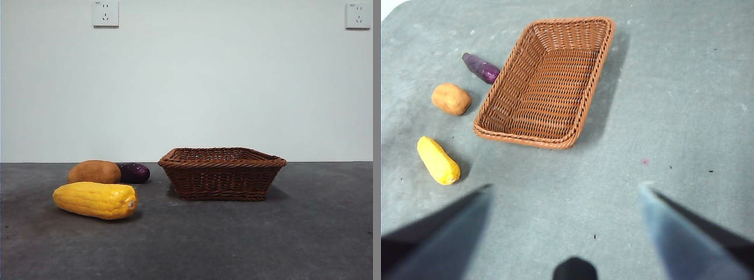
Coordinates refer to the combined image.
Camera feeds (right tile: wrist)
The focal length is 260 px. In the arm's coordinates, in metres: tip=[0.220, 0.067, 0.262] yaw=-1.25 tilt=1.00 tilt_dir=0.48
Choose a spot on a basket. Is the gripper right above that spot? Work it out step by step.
Basket: at (547, 81)
Going straight down, the gripper lands at: (617, 271)
Error right in the image ≈ -0.104 m
Error up in the image ≈ 0.338 m
Image right, in the arm's axes = (cos(yaw), sin(yaw)) = (cos(-1.25), sin(-1.25)) = (0.315, -0.949)
Image up, in the arm's axes = (-sin(yaw), cos(yaw)) = (0.949, 0.315)
Move = error right · image right + error up · image up = -0.104 · (0.315, -0.949) + 0.338 · (0.949, 0.315) = (0.288, 0.205) m
Goal = tip + move = (0.220, 0.067) + (0.288, 0.205) = (0.508, 0.272) m
Length of the move = √(0.288² + 0.205²) = 0.354 m
Lined up (within 0.02 m)? 0.354 ≥ 0.02, so no
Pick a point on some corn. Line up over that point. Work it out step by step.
Corn: at (438, 160)
Going straight down, the gripper lands at: (617, 271)
Error right in the image ≈ -0.283 m
Error up in the image ≈ 0.172 m
Image right, in the arm's axes = (cos(yaw), sin(yaw)) = (cos(-1.25), sin(-1.25)) = (0.315, -0.949)
Image up, in the arm's axes = (-sin(yaw), cos(yaw)) = (0.949, 0.315)
Move = error right · image right + error up · image up = -0.283 · (0.315, -0.949) + 0.172 · (0.949, 0.315) = (0.074, 0.323) m
Goal = tip + move = (0.220, 0.067) + (0.074, 0.323) = (0.294, 0.390) m
Length of the move = √(0.074² + 0.323²) = 0.331 m
Lined up before the move (within 0.02 m)? 0.331 ≥ 0.02, so no
